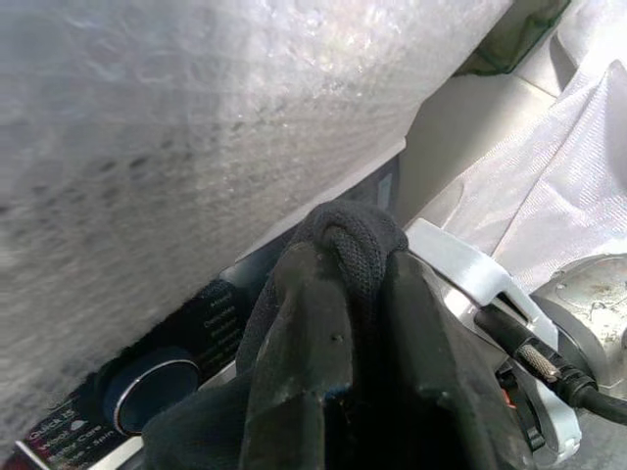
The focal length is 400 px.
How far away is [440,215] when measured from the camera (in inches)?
17.96

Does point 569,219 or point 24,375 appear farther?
point 569,219

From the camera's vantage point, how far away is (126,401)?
0.212 metres

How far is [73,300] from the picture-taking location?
11.0 centimetres

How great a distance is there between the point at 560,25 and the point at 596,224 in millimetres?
186

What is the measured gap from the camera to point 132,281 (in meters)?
0.126

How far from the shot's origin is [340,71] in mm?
123

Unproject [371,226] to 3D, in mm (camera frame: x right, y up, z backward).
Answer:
(11, 2, -88)

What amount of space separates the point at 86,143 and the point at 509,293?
0.115 meters

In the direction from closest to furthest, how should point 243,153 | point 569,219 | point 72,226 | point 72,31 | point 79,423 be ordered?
point 72,31, point 72,226, point 243,153, point 79,423, point 569,219

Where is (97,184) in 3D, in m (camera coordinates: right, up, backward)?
(-0.048, 0.011, -0.085)

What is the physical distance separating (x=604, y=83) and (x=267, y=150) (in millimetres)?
338

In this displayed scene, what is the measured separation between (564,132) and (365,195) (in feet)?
0.599

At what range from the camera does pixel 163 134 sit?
0.089 metres

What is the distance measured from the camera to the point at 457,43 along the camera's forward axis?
0.183 metres

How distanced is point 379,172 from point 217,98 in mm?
268

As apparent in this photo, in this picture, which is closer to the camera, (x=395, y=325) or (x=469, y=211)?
(x=395, y=325)

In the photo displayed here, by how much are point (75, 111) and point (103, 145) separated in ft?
0.035

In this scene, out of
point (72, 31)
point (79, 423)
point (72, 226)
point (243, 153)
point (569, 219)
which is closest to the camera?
point (72, 31)

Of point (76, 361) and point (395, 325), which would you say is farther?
point (76, 361)

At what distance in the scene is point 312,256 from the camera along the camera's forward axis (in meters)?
0.087

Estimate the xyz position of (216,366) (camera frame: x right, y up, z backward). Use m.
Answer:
(-0.071, -0.091, -0.274)

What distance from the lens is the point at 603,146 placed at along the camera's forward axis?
331 mm
